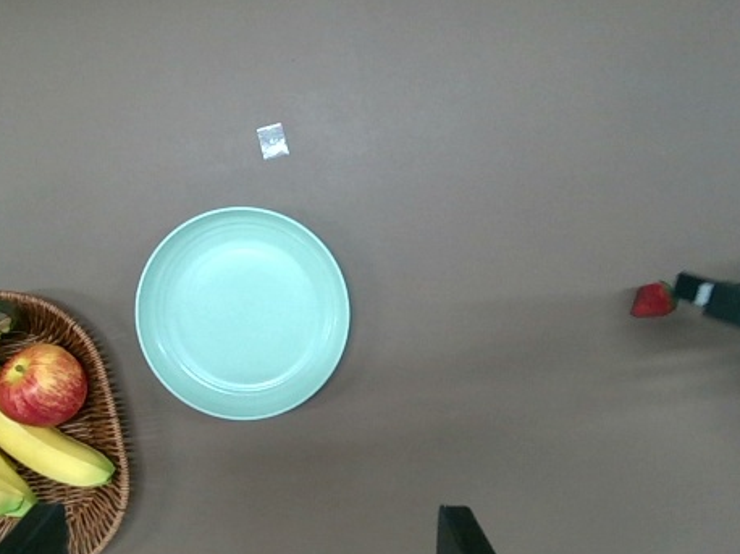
What's the offset between my fingertips and the plate at x=241, y=302, per axis of my own frame, in inches?
left by 1.6, up by 0.2 and forward by 17.1

left/right distance from the fingertips to the red-yellow apple
(Unit: inches)
left by 8.3

Estimate depth: the red-yellow apple. (Unit: inches) Just the number.
21.6

